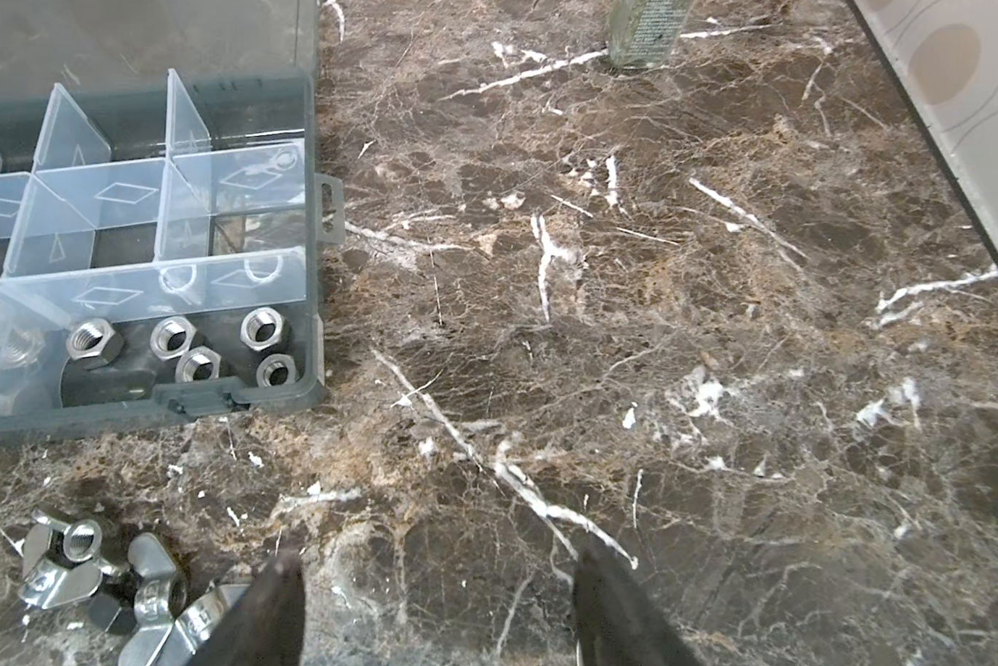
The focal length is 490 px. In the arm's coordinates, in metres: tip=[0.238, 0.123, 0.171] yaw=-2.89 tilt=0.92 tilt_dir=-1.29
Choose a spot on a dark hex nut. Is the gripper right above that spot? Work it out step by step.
Dark hex nut: at (111, 612)
Going straight down, the gripper lands at: (447, 563)
Offset right in the picture ≈ -0.149 m
Offset up in the picture ≈ -0.017 m
Picture right, in the arm's axes = (cos(yaw), sin(yaw)) = (cos(-2.89), sin(-2.89)) = (-0.969, -0.249)
Picture up, in the arm's axes = (-sin(yaw), cos(yaw)) = (0.249, -0.969)
Move = offset right × picture right + offset up × picture up = -0.149 × (-0.969, -0.249) + (-0.017) × (0.249, -0.969) = (0.140, 0.054) m
Target = tip + move = (0.238, 0.123) + (0.140, 0.054) = (0.378, 0.177) m
Length of the move = √(0.140² + 0.054²) = 0.150 m
Lined up (within 0.02 m)? 0.150 ≥ 0.02, so no
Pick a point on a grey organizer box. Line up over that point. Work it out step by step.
Grey organizer box: at (135, 206)
Going straight down, the gripper lands at: (447, 563)
Offset right in the picture ≈ -0.188 m
Offset up in the picture ≈ 0.183 m
Picture right, in the arm's axes = (cos(yaw), sin(yaw)) = (cos(-2.89), sin(-2.89)) = (-0.969, -0.249)
Picture up, in the arm's axes = (-sin(yaw), cos(yaw)) = (0.249, -0.969)
Move = offset right × picture right + offset up × picture up = -0.188 × (-0.969, -0.249) + 0.183 × (0.249, -0.969) = (0.228, -0.131) m
Target = tip + move = (0.238, 0.123) + (0.228, -0.131) = (0.466, -0.008) m
Length of the move = √(0.228² + (-0.131)²) = 0.263 m
Lined up before moving (within 0.02 m)? 0.263 ≥ 0.02, so no
